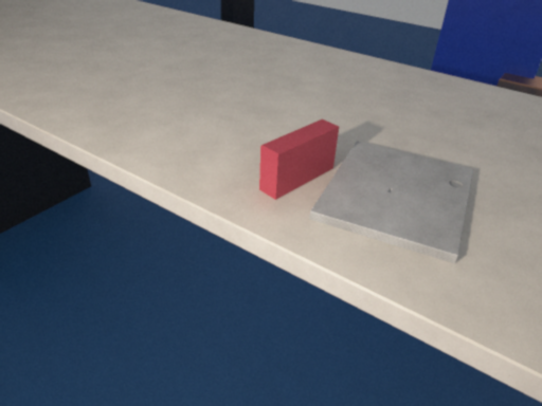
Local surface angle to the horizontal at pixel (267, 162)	90°
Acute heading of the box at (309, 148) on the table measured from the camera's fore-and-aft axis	44°
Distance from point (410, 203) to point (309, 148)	13.7 cm
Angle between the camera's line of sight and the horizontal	36°
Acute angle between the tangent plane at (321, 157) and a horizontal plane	90°
